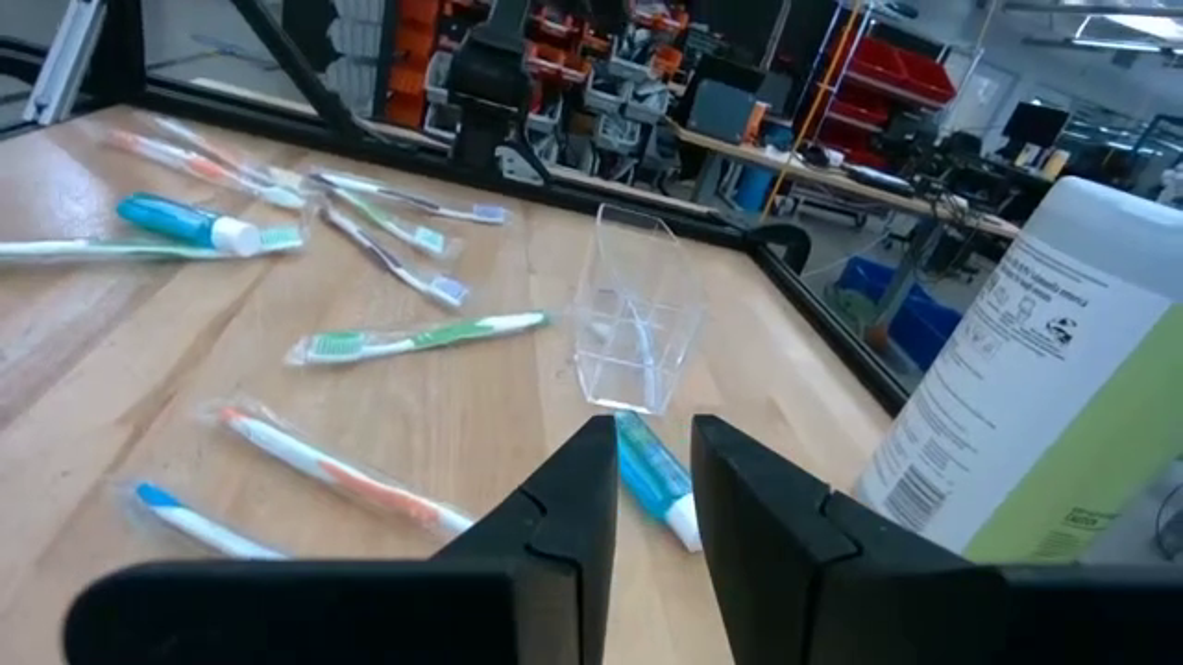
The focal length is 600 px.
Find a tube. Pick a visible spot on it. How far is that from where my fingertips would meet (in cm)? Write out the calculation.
Where the fingertips would meet: at (652, 436), depth ≈ 10.9 cm
Tube: at (651, 475), depth ≈ 31.5 cm
Forward = object depth − fingertip depth = 31.5 − 10.9 = 20.6 cm
Right of the fingertips ≈ 2.0 cm
Down from the fingertips ≈ 5.6 cm
Straight-line distance = √(forward² + right² + down²) = √(20.6² + 2.0² + 5.6²) = 21.4 cm
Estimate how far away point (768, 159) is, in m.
2.32
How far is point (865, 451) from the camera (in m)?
0.43
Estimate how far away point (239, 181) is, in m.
0.51
